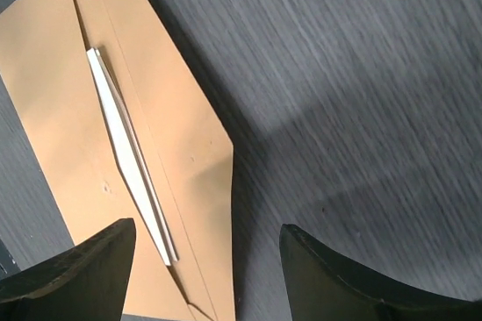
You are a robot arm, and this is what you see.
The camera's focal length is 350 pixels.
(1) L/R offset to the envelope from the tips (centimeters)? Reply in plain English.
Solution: It comes to 9.9 cm to the left.
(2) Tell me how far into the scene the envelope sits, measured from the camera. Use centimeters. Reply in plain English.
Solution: Its depth is about 20.1 cm.
